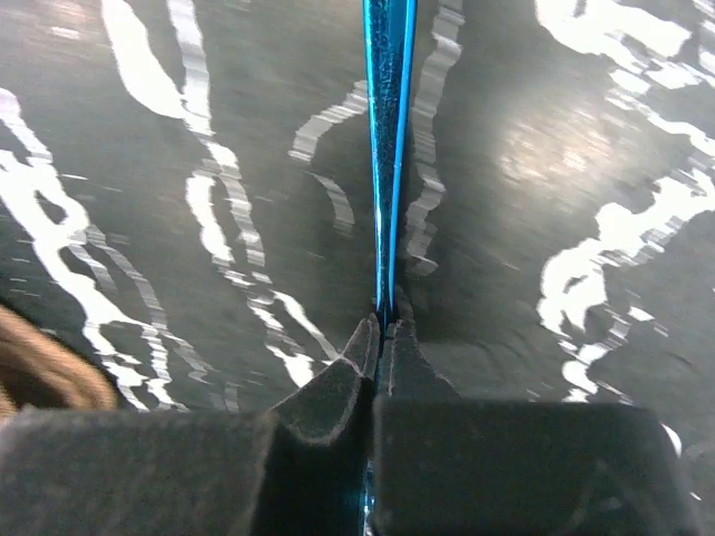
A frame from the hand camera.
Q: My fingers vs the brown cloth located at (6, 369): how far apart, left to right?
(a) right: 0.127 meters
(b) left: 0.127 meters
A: b
